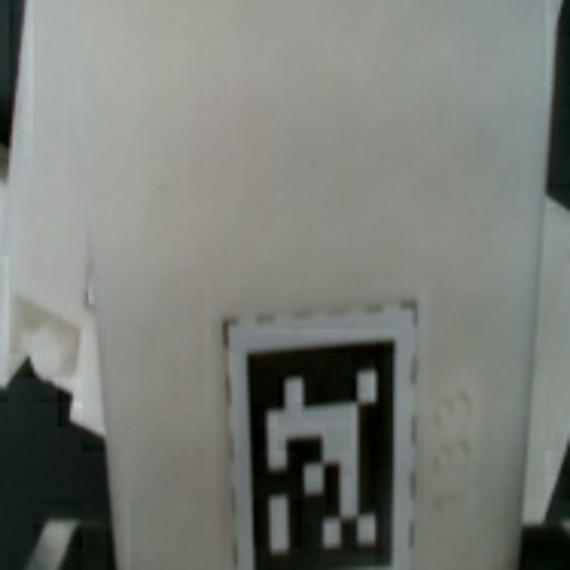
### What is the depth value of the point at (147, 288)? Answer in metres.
0.063 metres, roughly.

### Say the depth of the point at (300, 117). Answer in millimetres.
61 millimetres or so.

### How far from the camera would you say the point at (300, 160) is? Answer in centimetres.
6.2 centimetres or so.

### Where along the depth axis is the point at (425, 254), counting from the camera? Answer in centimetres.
Maybe 6.4 centimetres.

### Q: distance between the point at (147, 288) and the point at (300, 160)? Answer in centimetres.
Estimated: 2.2 centimetres.

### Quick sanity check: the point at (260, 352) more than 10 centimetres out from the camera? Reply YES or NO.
NO.

